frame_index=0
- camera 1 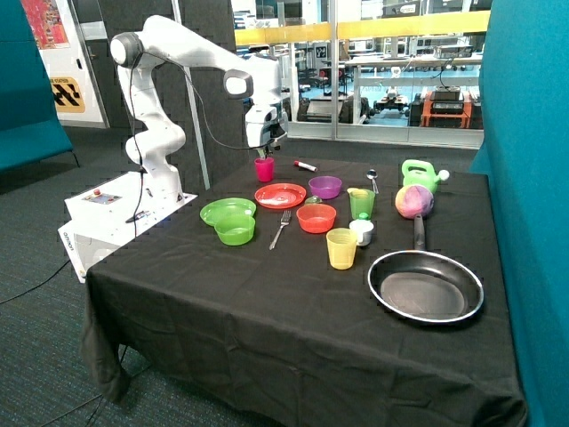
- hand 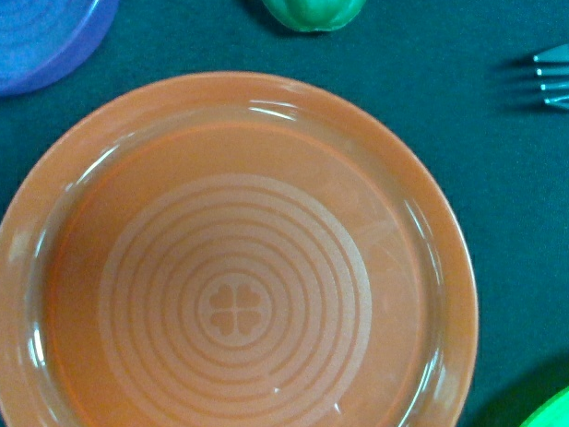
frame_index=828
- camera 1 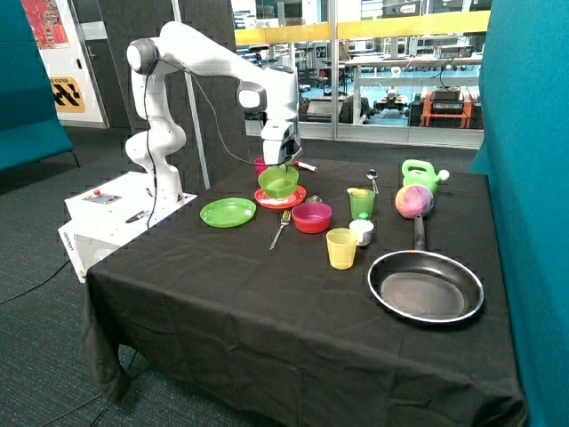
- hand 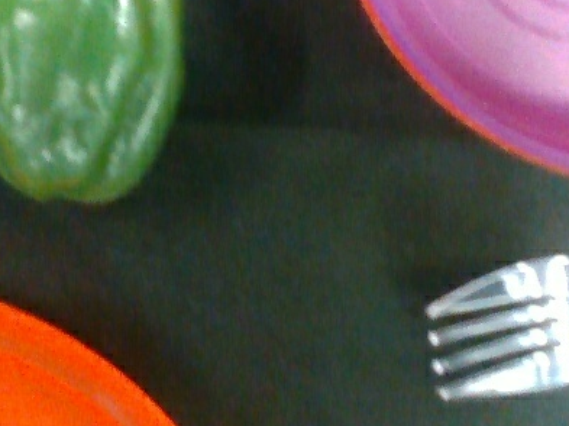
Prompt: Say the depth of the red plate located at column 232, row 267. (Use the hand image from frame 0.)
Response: around 23.0 centimetres

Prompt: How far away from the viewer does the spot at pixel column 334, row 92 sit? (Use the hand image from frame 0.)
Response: around 23.1 centimetres

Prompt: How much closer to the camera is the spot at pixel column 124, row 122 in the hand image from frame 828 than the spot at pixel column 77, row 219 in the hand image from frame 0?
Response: 5.4 centimetres

